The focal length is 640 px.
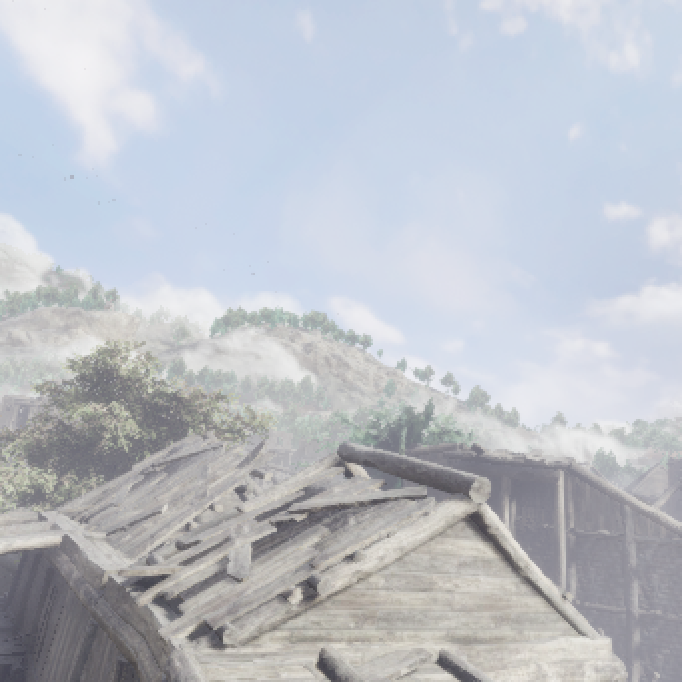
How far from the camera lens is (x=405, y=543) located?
1009 centimetres

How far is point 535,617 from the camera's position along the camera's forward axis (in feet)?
38.7

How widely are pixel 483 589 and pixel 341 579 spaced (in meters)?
3.08

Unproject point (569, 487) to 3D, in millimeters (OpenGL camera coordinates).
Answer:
(10179, -6711, -28232)

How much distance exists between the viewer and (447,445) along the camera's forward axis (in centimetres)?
2889

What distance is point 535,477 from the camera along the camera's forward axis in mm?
26887

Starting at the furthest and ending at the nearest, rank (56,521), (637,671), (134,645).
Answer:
(637,671) → (56,521) → (134,645)

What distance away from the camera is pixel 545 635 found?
39.2 feet

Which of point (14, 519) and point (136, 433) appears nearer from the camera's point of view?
point (14, 519)

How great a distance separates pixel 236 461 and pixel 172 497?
194 centimetres

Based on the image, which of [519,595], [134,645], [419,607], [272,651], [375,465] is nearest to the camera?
[272,651]

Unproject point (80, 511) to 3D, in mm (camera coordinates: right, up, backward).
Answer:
(-8131, -5467, -20041)

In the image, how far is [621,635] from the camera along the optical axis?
2579cm

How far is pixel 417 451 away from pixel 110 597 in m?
19.4

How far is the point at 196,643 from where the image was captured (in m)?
8.57

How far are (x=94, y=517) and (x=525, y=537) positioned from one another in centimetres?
1863

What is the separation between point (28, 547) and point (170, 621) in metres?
8.12

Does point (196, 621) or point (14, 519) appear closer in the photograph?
point (196, 621)

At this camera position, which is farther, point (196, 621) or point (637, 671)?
point (637, 671)

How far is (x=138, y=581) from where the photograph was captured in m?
10.8

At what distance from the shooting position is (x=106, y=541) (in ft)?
54.5

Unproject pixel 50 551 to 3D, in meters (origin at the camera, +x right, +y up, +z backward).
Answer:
(-7.35, -5.44, -16.25)

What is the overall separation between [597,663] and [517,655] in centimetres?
222
